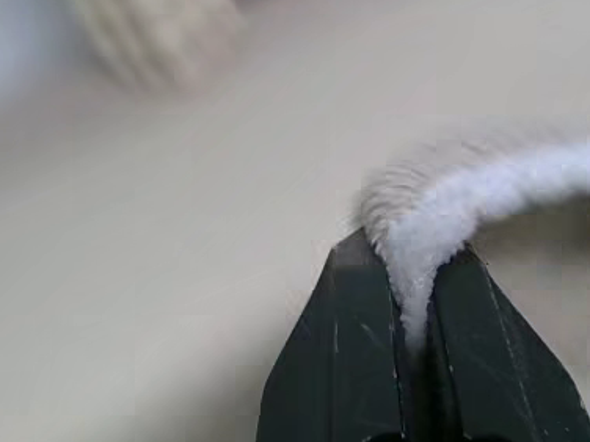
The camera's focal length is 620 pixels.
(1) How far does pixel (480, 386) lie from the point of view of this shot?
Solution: 63 millimetres.
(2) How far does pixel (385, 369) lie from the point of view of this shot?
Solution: 65 millimetres.
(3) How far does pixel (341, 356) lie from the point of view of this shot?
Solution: 67 millimetres.
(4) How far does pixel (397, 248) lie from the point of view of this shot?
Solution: 77 millimetres.
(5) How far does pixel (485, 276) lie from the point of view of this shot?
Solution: 74 millimetres.
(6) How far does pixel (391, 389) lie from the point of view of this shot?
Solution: 63 millimetres.
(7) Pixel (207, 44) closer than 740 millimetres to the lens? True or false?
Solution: True.
